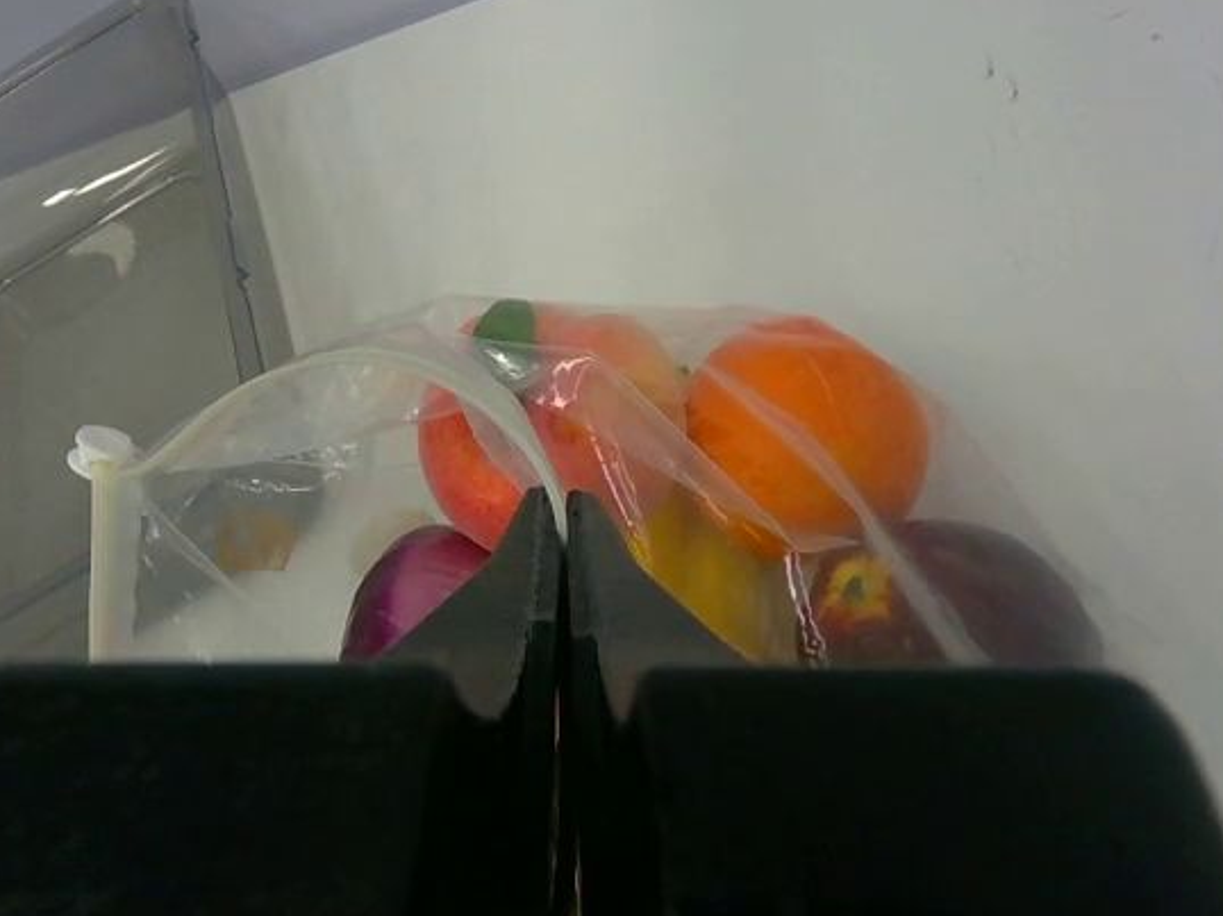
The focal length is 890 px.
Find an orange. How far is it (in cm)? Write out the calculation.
Location: (787, 382)
Opposite edges: (728, 340), (903, 516)
Size in the image = sqrt((903 - 728)**2 + (516 - 340)**2) = 248 px
Physical size ~ 7.0 cm
Depth = focal length * physical size / size in the image = 890 * 7.0 / 248 = 25.1 cm
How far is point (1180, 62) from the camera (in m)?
0.37
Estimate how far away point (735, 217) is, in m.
0.42
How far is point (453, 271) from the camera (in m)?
0.46
